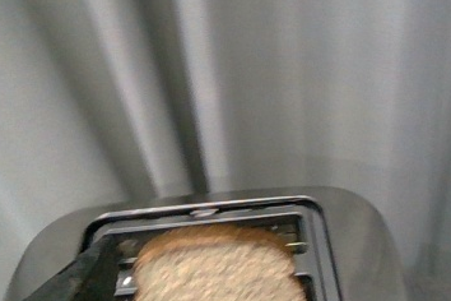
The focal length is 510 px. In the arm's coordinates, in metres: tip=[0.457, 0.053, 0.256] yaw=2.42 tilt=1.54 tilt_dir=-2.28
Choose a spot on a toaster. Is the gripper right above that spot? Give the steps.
Toaster: at (365, 295)
Where the gripper would land: below the image
Error right in the image ≈ 0.029 m
Error up in the image ≈ 0.136 m
Image right, in the arm's axes = (cos(yaw), sin(yaw)) = (cos(2.42), sin(2.42)) = (-0.751, 0.661)
Image up, in the arm's axes = (-sin(yaw), cos(yaw)) = (-0.661, -0.751)
Move = error right · image right + error up · image up = 0.029 · (-0.751, 0.661) + 0.136 · (-0.661, -0.751) = (-0.112, -0.083) m
Goal = tip + move = (0.457, 0.053) + (-0.112, -0.083) = (0.345, -0.030) m
Length of the move = √((-0.112)² + (-0.083)²) = 0.139 m
Lined up (within 0.02 m)? 0.139 ≥ 0.02, so no
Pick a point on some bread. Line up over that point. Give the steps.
Bread: at (222, 287)
Where the gripper would land: below the image
Error right in the image ≈ -0.057 m
Error up in the image ≈ 0.144 m
Image right, in the arm's axes = (cos(yaw), sin(yaw)) = (cos(2.42), sin(2.42)) = (-0.751, 0.661)
Image up, in the arm's axes = (-sin(yaw), cos(yaw)) = (-0.661, -0.751)
Move = error right · image right + error up · image up = -0.057 · (-0.751, 0.661) + 0.144 · (-0.661, -0.751) = (-0.052, -0.146) m
Goal = tip + move = (0.457, 0.053) + (-0.052, -0.146) = (0.405, -0.093) m
Length of the move = √((-0.052)² + (-0.146)²) = 0.155 m
Lined up already (within 0.02 m)? 0.155 ≥ 0.02, so no
